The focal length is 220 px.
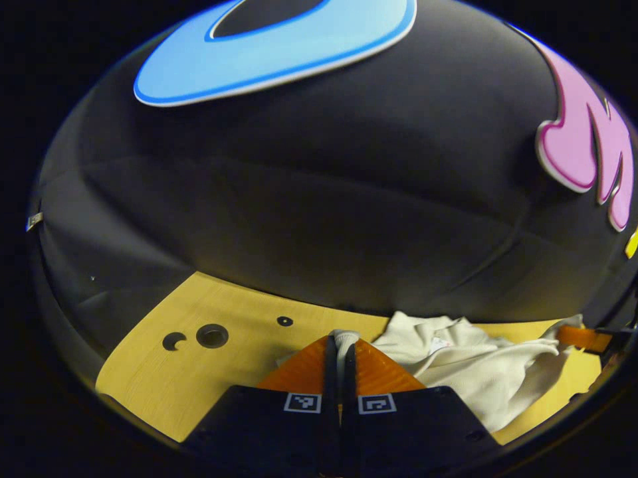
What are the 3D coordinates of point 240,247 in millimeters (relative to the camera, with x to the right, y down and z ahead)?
(-99, 12, 256)

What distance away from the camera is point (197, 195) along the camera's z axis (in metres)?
0.207

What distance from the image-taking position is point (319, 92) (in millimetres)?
108

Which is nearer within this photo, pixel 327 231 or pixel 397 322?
pixel 327 231

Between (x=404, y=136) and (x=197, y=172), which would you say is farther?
(x=197, y=172)

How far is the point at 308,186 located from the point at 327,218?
0.039 m

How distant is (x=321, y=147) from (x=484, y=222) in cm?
16.0

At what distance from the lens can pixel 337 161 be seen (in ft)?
0.483

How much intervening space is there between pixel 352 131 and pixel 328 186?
0.055m

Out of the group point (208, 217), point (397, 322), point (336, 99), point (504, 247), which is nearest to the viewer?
point (336, 99)

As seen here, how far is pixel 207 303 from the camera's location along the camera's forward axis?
32.6 centimetres

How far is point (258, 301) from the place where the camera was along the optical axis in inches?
13.60

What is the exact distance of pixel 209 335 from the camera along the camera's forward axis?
0.270 metres

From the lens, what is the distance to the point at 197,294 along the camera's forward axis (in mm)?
340

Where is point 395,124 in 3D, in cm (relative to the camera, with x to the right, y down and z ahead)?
(4.7, -8.6, 11.4)

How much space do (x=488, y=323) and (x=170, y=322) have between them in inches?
23.50

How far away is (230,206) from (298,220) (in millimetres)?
76

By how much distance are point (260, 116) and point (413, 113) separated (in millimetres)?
107

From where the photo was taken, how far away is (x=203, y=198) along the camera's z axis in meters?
0.209

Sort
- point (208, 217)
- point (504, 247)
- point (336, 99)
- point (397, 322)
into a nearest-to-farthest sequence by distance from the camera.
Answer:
point (336, 99) < point (504, 247) < point (208, 217) < point (397, 322)

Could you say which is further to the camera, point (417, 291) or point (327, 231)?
point (417, 291)

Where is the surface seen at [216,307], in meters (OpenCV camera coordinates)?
(-0.179, 0.131, 0.320)

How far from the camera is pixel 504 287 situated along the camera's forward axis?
0.205m
